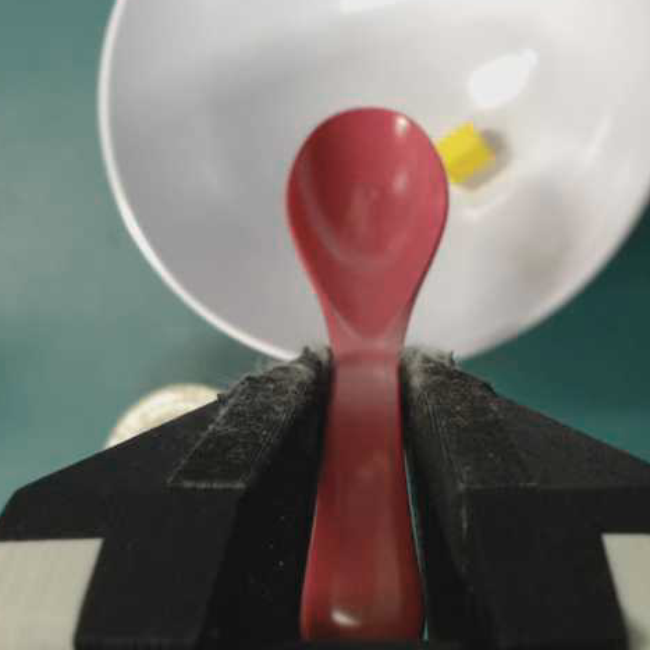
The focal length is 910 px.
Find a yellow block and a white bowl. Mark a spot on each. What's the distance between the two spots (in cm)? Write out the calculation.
Yellow block: at (465, 155), depth ≈ 25.2 cm
White bowl: at (222, 71), depth ≈ 26.3 cm
Difference across the image ≈ 7.5 cm
Depth difference = 26.3 − 25.2 = 1.1 cm
Straight-line distance = √(difference across the image² + depth difference²) = √(7.5² + 1.1²) = 7.6 cm
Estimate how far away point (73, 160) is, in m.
0.320
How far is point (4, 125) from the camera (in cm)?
32.9
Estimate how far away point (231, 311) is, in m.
0.225
